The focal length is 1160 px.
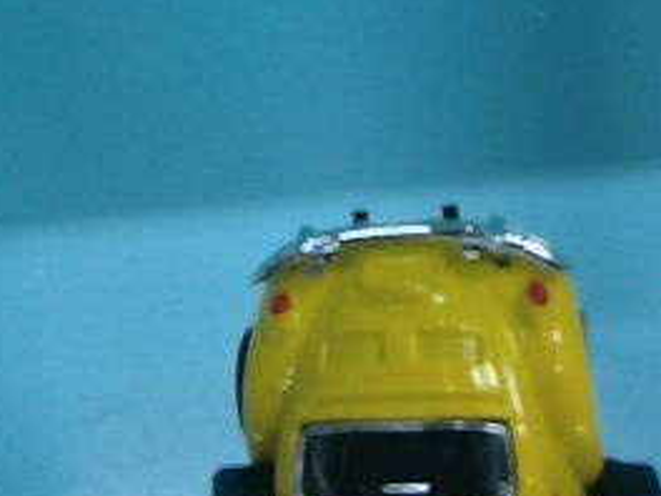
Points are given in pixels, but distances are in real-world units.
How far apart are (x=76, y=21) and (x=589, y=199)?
0.109 metres

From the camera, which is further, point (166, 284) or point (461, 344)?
point (166, 284)

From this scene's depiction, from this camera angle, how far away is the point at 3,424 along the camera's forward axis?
0.271 metres

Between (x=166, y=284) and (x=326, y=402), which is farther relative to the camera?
(x=166, y=284)

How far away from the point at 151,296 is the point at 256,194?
34 millimetres

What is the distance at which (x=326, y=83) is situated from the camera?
0.228 m

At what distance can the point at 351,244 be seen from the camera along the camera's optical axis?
0.515ft

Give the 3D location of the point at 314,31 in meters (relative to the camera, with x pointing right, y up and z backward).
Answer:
(-0.003, 0.042, -0.224)

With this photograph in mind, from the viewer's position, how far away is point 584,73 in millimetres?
219

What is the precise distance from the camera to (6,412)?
0.270 meters

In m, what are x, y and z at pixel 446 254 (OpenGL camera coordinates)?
(0.015, -0.001, -0.153)

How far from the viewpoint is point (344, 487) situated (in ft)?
0.452

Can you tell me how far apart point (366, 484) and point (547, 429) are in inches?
0.94

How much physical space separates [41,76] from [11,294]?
5.1 centimetres

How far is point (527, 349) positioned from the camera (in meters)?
0.147

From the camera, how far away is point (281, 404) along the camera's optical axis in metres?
0.150

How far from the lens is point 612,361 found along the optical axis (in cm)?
24.0

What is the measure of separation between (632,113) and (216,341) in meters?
0.100

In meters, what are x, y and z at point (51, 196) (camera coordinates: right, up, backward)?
(-0.059, 0.011, -0.247)

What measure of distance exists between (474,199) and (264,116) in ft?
0.149
